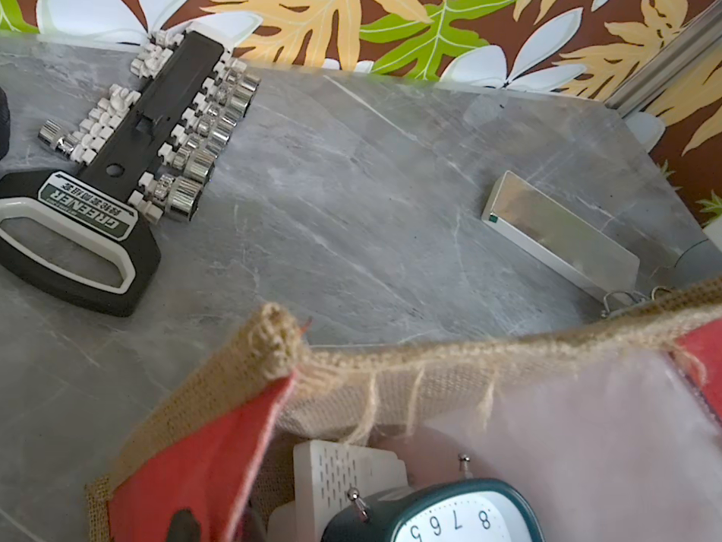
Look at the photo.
[INFO] point (x=0, y=48) distance from point (x=462, y=215) (centimetres): 47
[INFO] which farther point (x=694, y=215) or point (x=0, y=48): point (x=694, y=215)
[INFO] proximity winner point (x=462, y=215) vs point (x=104, y=216): point (x=104, y=216)
